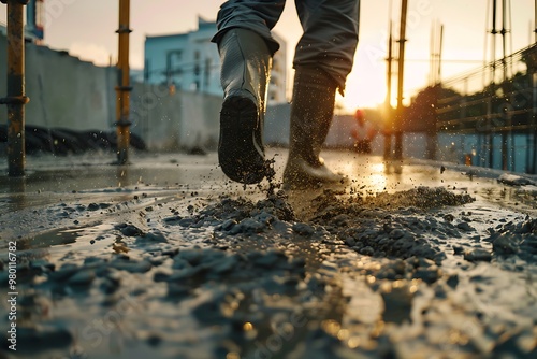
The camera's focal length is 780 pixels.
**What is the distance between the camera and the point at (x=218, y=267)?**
Looks like 163 centimeters.

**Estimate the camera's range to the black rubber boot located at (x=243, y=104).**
Somewhere near 184 centimeters.

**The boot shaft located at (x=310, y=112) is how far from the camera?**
I'd estimate 199 centimeters.

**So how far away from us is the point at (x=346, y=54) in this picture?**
I'd estimate 200 centimeters.

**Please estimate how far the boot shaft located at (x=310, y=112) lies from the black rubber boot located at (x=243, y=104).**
They're about 23 centimeters apart.

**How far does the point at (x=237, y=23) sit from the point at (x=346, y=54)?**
Best guess: 30 centimeters.

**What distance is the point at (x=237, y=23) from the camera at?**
The point at (x=237, y=23) sits about 190 centimeters away.

